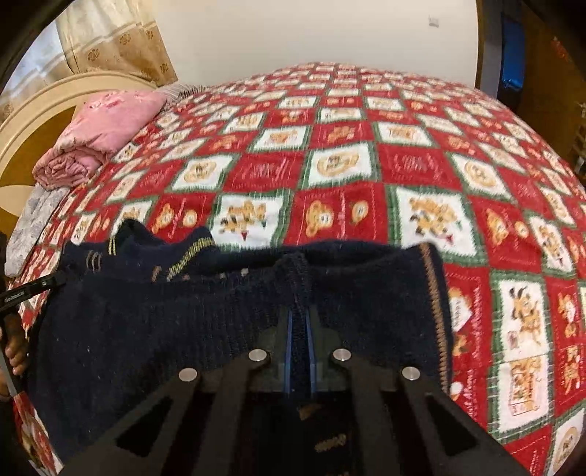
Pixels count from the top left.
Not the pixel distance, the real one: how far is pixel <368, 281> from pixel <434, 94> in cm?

That's roughly 69.4 cm.

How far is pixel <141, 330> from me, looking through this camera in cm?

Close to 13.8 cm.

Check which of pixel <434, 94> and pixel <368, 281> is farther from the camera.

Pixel <434, 94> is farther.

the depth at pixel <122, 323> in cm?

Its depth is about 14.2 cm.

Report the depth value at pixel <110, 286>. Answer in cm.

About 16.2 cm.

